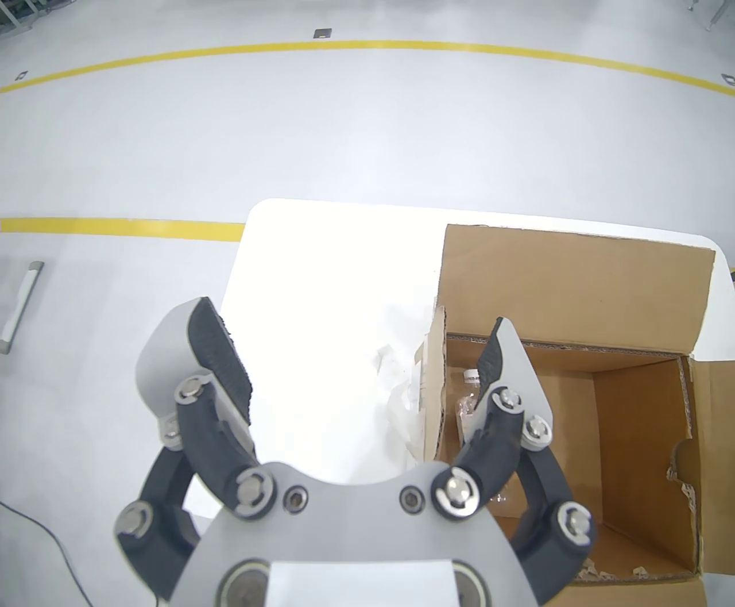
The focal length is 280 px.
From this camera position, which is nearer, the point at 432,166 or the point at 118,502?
the point at 118,502

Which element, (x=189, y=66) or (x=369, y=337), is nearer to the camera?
(x=369, y=337)

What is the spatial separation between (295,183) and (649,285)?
136.1cm

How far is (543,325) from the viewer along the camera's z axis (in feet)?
0.966

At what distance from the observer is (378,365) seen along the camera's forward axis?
18.29 inches

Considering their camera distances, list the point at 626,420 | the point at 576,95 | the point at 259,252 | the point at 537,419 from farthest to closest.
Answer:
the point at 576,95
the point at 259,252
the point at 626,420
the point at 537,419

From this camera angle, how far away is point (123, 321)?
116.6cm

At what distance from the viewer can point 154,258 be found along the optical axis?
125.3cm

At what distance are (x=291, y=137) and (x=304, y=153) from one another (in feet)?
0.448

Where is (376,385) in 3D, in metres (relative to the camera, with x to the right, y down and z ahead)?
(0.032, 0.133, 0.455)

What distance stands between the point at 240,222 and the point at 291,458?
3.796ft

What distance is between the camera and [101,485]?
96.4 cm

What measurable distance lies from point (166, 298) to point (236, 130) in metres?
0.993

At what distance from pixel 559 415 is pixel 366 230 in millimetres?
459

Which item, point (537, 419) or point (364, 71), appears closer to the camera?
point (537, 419)

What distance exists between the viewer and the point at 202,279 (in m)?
1.205

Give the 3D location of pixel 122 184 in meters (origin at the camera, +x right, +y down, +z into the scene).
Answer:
(-1.276, -0.657, 1.408)

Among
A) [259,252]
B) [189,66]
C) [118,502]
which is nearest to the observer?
[259,252]

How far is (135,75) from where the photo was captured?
1.707 meters

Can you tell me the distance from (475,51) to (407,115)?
0.717 metres

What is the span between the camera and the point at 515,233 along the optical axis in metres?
0.285

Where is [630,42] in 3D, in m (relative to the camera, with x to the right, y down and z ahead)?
(1.878, -1.812, 1.577)

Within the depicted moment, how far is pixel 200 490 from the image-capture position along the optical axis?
420 mm
